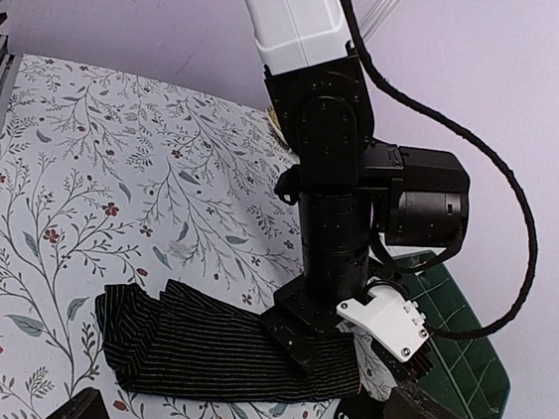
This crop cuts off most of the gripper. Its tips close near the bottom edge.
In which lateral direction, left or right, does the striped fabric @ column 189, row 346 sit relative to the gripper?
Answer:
Left.
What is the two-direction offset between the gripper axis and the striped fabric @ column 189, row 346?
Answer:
Left: 1.8 in and down: 4.6 in.
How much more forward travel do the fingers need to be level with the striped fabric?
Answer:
5.8 in.
